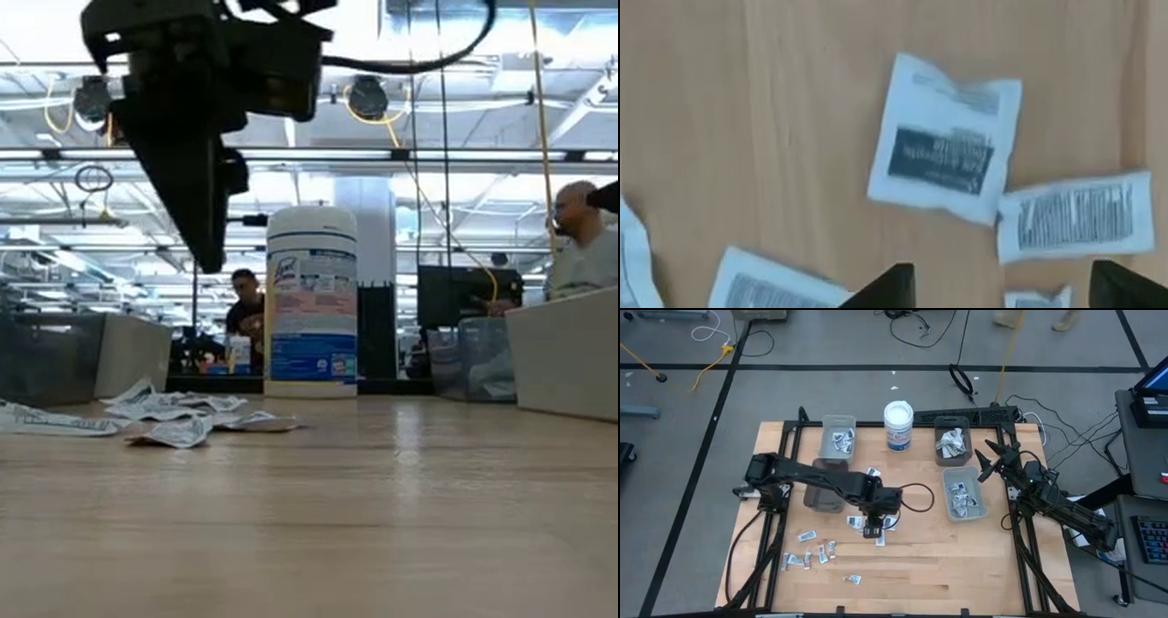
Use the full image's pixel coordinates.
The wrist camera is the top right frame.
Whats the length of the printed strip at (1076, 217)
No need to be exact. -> Probably 6 centimeters.
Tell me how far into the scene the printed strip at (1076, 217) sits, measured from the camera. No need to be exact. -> It's roughly 20 centimeters from the lens.
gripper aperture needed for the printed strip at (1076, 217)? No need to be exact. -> The printed strip at (1076, 217): about 3 centimeters.
